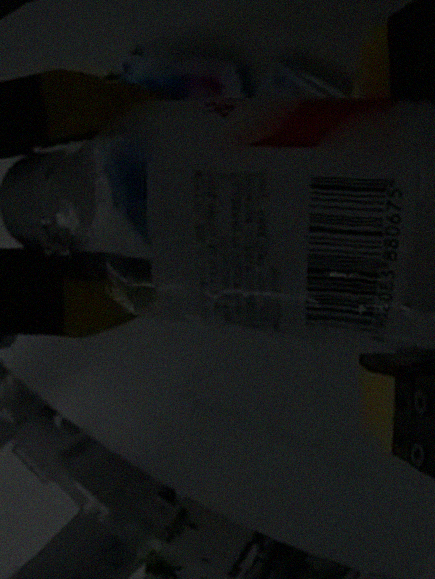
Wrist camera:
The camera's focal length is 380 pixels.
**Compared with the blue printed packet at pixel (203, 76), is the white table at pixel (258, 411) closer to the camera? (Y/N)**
N

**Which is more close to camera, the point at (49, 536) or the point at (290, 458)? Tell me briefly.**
The point at (290, 458) is nearer the lens.

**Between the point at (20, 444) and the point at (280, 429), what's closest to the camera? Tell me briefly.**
The point at (280, 429), it seems.

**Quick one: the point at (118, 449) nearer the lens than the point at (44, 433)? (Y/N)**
Y

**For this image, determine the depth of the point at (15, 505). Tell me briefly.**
I'd say 115.2 inches.

